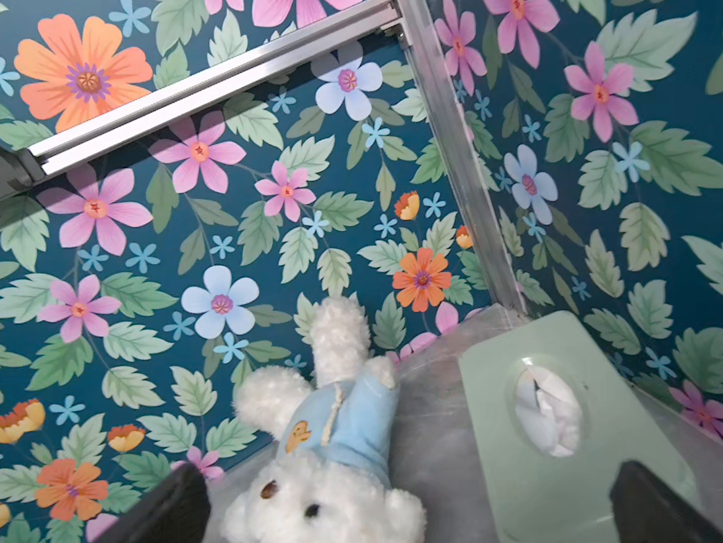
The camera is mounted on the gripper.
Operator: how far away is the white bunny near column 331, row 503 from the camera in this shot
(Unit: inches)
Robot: Roughly 11.9in.
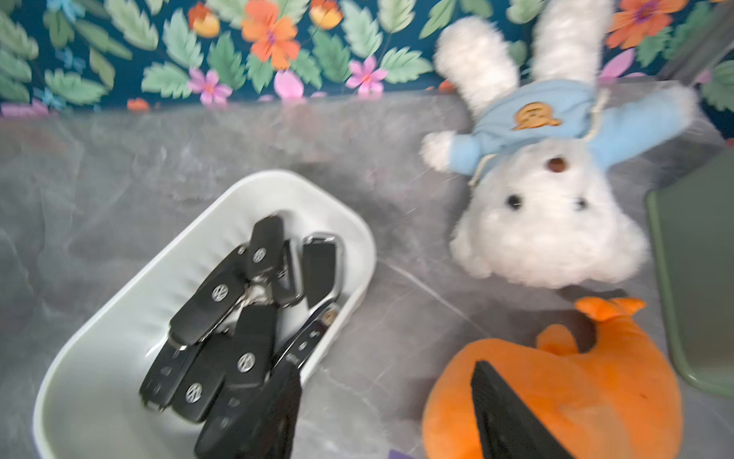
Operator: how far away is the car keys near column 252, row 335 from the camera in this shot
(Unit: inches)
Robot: Roughly 9.7in.
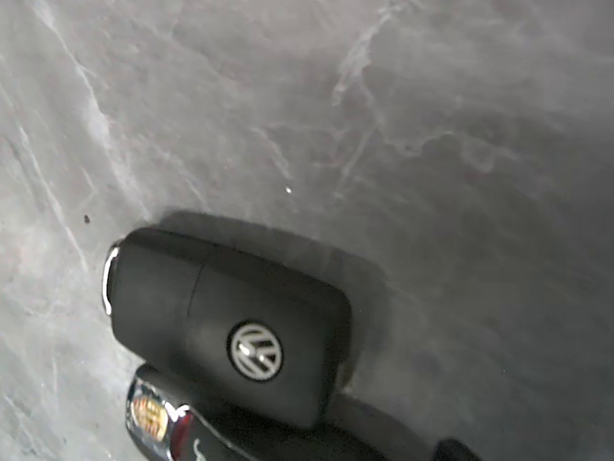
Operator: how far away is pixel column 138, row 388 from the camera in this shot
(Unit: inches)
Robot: Roughly 4.7in.
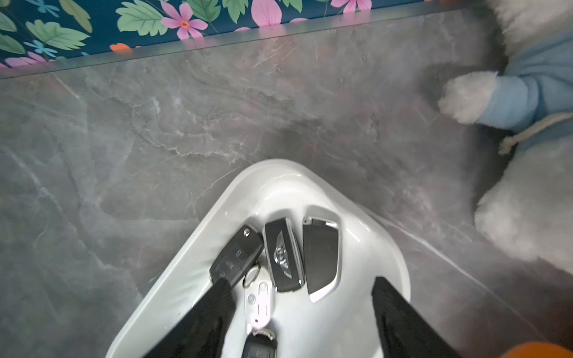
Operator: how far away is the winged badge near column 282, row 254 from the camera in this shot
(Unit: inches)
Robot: Roughly 7.7in.
